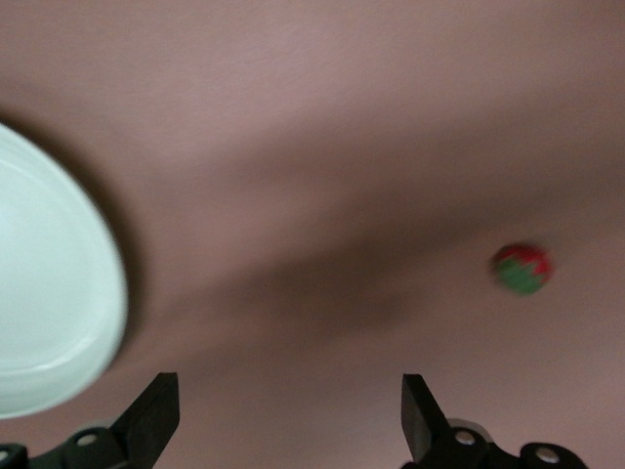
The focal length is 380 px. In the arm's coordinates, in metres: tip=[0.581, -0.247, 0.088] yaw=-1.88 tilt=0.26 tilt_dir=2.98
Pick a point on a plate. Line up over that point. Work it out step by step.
Plate: at (48, 293)
Spot straight below the gripper: (294, 286)
Offset right in the picture ≈ -0.156 m
Offset up in the picture ≈ 0.005 m
Picture right, in the arm's axes = (cos(yaw), sin(yaw)) = (cos(-1.88), sin(-1.88)) = (-0.304, -0.953)
Picture up, in the arm's axes = (-sin(yaw), cos(yaw)) = (0.953, -0.304)
Move = offset right × picture right + offset up × picture up = -0.156 × (-0.304, -0.953) + 0.005 × (0.953, -0.304) = (0.052, 0.147) m
Target = tip + move = (0.581, -0.247) + (0.052, 0.147) = (0.633, -0.100) m
Distance to move = √(0.052² + 0.147²) = 0.156 m
Lined up before the move (within 0.02 m)? 0.156 ≥ 0.02, so no
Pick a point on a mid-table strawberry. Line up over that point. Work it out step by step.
Mid-table strawberry: at (520, 268)
Spot straight below the gripper: (294, 286)
Offset right in the picture ≈ 0.144 m
Offset up in the picture ≈ 0.012 m
Picture right, in the arm's axes = (cos(yaw), sin(yaw)) = (cos(-1.88), sin(-1.88)) = (-0.304, -0.953)
Picture up, in the arm's axes = (-sin(yaw), cos(yaw)) = (0.953, -0.304)
Move = offset right × picture right + offset up × picture up = 0.144 × (-0.304, -0.953) + 0.012 × (0.953, -0.304) = (-0.032, -0.141) m
Target = tip + move = (0.581, -0.247) + (-0.032, -0.141) = (0.549, -0.388) m
Distance to move = √((-0.032)² + (-0.141)²) = 0.145 m
Lined up before the move (within 0.02 m)? 0.145 ≥ 0.02, so no
